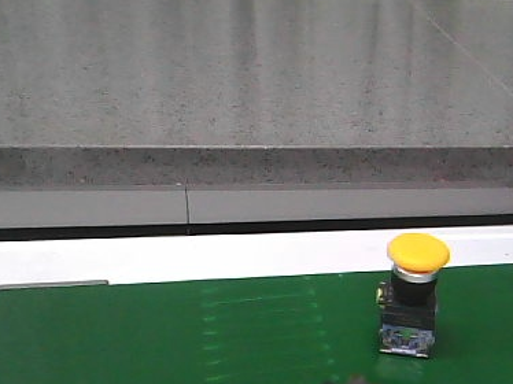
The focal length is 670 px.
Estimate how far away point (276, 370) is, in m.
0.421
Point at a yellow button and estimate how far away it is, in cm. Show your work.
Location: (419, 253)
Opposite edges: (388, 253), (449, 253)
Span in the image = 449 - 388 = 61 px
Actual span ≈ 3.8 cm
Distance = focal length · actual span / span in the image = 670 · 3.8 / 61 = 41.7 cm
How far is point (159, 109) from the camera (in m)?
0.683
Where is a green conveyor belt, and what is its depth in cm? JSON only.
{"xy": [72, 368], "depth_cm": 40.7}
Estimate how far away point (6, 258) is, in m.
0.612
